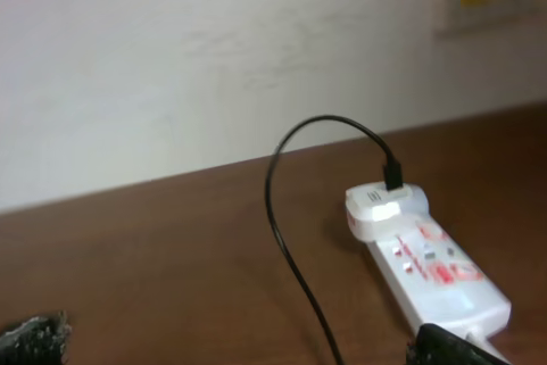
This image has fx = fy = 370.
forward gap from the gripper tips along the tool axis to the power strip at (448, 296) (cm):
15
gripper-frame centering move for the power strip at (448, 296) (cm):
right: 15, down: 10
